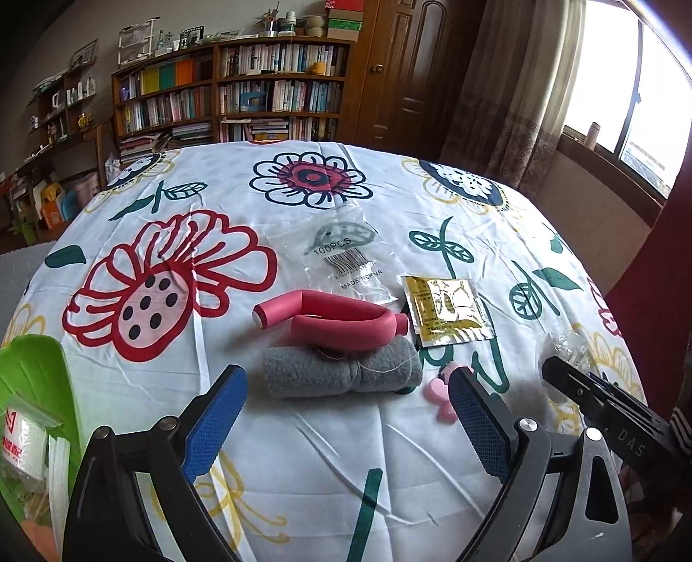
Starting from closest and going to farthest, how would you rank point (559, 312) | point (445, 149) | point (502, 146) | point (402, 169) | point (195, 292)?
point (195, 292), point (559, 312), point (402, 169), point (502, 146), point (445, 149)

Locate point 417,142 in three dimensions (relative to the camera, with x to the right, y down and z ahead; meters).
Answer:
(0.522, -1.128, 1.715)

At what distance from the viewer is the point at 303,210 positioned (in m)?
0.25

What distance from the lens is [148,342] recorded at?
0.458 ft

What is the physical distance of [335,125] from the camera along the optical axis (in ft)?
4.79

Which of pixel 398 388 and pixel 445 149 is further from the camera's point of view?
pixel 445 149

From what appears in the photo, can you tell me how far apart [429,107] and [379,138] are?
46.8cm

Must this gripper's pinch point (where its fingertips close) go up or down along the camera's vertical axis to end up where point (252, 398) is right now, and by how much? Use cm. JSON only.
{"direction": "down", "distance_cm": 2.4}

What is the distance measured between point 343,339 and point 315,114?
1668mm

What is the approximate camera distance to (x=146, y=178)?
27.6 cm

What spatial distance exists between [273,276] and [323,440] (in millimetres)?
120

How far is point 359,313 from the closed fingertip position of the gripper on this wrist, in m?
0.03

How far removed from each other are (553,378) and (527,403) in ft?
0.10

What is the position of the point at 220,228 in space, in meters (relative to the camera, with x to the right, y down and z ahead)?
(-0.116, -0.059, 0.218)

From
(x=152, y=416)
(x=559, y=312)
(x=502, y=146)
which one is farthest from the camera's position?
(x=502, y=146)

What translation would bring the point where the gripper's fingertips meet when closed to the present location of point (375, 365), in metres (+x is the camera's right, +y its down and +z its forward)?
(0.015, 0.003, 0.005)

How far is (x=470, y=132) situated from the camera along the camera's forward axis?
1.36 m

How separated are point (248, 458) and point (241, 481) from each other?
1.4cm

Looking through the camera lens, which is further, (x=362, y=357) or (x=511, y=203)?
(x=511, y=203)

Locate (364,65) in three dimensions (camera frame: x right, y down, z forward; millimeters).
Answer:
(110, -1465, 1247)

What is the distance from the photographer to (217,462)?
0.11 metres

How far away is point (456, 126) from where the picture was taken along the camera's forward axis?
143.8cm

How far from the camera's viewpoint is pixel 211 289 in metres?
0.17

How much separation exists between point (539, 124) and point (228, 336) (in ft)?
5.14

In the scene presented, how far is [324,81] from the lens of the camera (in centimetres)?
122.8

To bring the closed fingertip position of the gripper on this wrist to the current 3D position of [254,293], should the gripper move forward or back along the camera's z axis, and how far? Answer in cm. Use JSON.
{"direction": "forward", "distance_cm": 4.9}

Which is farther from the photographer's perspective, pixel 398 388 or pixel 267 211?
pixel 267 211
